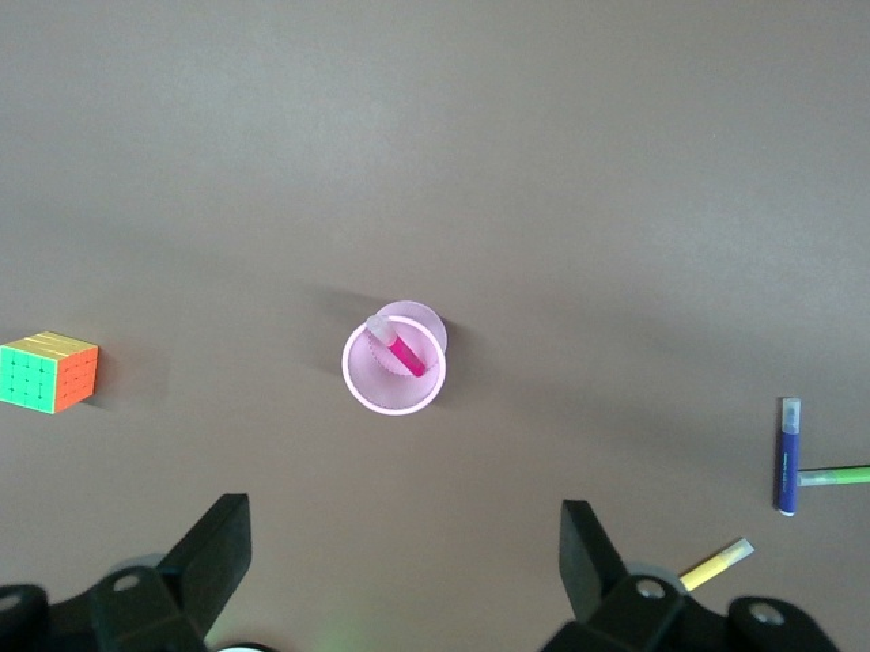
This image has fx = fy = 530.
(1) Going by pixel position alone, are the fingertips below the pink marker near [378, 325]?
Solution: Yes.
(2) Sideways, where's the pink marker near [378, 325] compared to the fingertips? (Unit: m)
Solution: 0.040 metres left, roughly.
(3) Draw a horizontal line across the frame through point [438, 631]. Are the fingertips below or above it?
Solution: The fingertips appear above point [438, 631] in the frame.
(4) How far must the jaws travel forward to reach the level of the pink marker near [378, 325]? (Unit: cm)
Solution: 27.5 centimetres.
